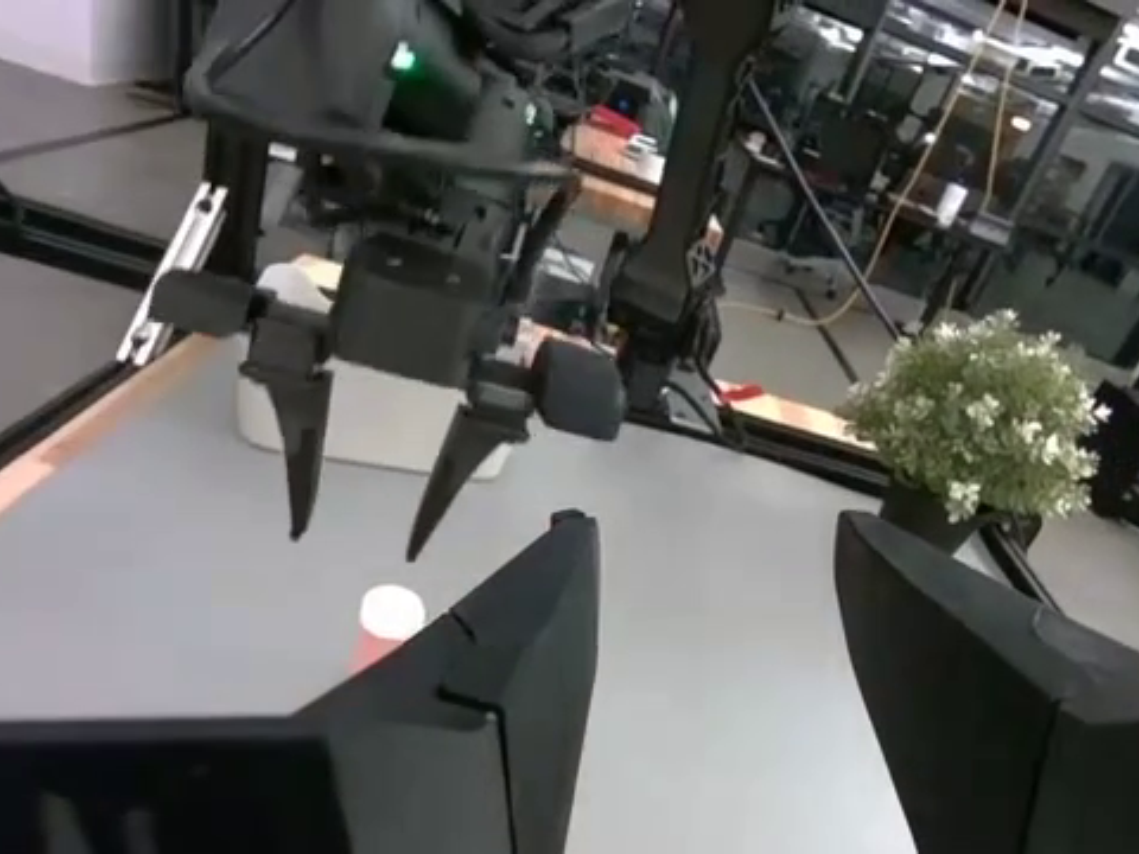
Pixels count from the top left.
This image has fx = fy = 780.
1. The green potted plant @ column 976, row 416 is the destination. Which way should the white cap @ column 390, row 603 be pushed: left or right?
right
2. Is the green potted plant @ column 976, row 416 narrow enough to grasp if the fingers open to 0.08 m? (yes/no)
no
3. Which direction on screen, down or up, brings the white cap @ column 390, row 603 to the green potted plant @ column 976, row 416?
up
